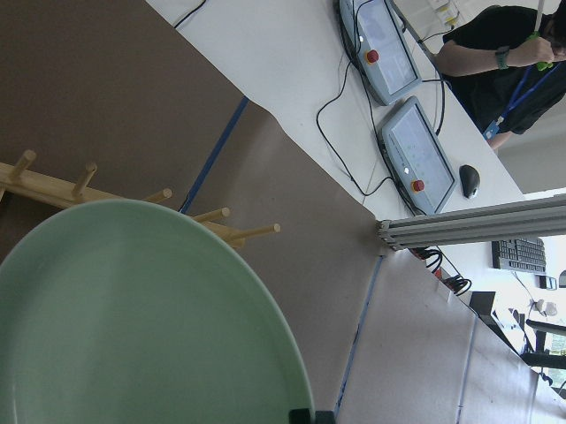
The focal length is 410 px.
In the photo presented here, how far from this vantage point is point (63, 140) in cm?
46.9

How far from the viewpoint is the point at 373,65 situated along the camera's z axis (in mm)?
1016

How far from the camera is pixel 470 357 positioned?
987mm

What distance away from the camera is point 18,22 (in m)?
0.455

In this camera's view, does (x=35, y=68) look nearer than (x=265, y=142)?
Yes

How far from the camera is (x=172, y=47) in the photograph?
1.892 ft

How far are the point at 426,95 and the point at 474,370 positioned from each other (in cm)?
76.8

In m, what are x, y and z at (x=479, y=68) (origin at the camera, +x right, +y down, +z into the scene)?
(0.647, -0.479, 1.348)

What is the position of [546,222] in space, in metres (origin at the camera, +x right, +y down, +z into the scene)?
(0.382, 0.012, 0.594)

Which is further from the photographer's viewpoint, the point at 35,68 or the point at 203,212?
the point at 203,212

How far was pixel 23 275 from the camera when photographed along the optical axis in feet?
0.679

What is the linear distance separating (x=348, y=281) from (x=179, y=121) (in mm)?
402

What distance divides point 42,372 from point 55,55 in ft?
1.331

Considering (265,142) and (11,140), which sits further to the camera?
(265,142)

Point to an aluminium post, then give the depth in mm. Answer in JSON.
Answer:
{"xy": [478, 225], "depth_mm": 667}

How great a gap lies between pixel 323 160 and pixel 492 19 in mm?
1004

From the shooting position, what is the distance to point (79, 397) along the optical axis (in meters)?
0.202

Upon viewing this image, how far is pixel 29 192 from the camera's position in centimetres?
41.1
